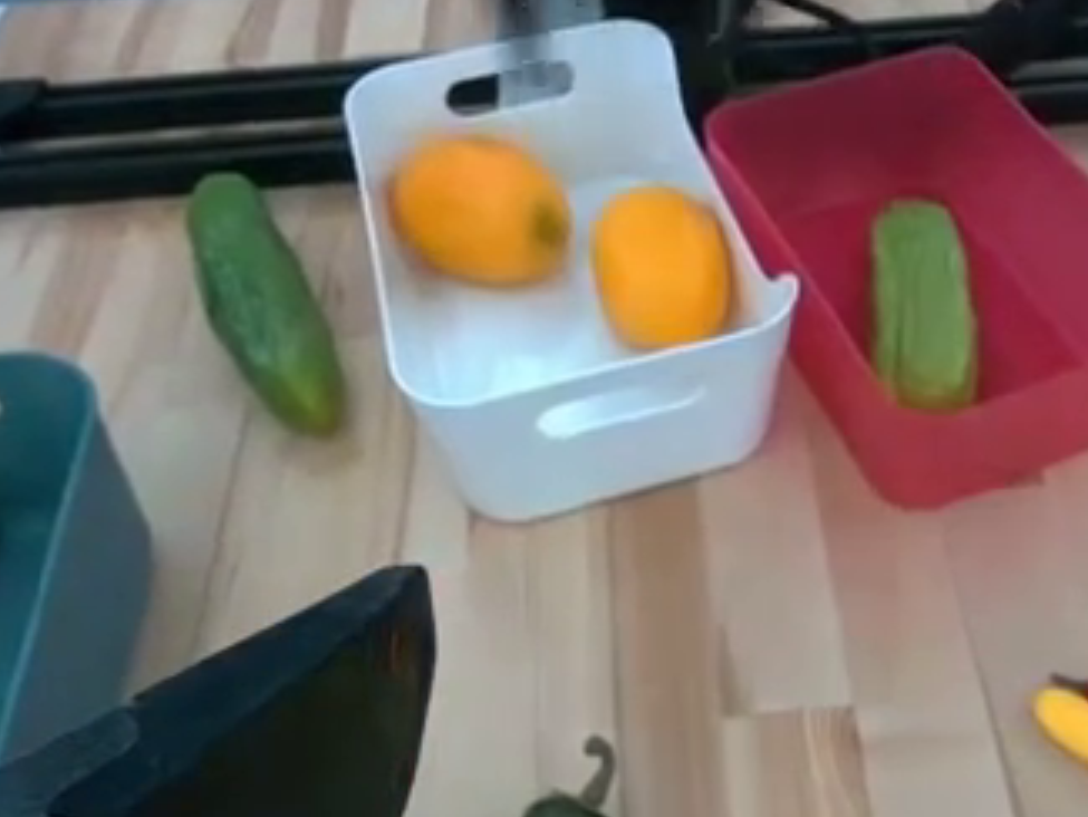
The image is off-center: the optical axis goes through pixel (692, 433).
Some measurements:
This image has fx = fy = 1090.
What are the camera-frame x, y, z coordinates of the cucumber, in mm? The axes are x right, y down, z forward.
[-176, -54, 438]
